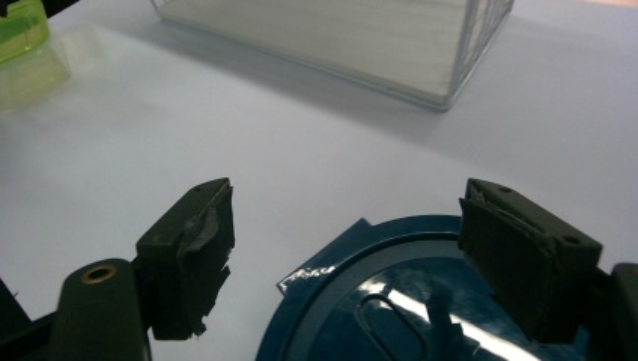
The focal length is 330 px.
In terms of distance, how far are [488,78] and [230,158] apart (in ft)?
0.774

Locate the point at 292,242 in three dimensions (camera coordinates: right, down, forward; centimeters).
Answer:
(-1.8, 4.4, 22.7)

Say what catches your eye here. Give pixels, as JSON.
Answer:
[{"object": "dark blue round lid", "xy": [422, 301]}]

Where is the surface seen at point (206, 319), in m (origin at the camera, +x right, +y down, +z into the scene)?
(-0.070, 0.088, 0.206)

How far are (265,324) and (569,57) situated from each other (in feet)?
1.094

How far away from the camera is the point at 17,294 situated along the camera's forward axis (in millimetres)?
234

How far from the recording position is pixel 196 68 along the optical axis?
362 mm

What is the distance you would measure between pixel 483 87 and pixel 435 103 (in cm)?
4.9

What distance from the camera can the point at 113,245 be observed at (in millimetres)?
247

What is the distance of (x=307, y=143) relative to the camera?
0.277 m

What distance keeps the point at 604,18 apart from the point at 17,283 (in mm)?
548

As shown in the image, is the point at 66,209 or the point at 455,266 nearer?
the point at 455,266

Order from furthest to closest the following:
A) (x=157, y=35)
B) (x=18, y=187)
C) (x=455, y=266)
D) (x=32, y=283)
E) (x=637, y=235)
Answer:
1. (x=157, y=35)
2. (x=18, y=187)
3. (x=32, y=283)
4. (x=637, y=235)
5. (x=455, y=266)

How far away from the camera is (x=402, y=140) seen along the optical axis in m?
0.264

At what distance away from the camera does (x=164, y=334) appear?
0.226ft

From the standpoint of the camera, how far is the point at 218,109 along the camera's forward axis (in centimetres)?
31.9

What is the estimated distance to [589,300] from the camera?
0.065m
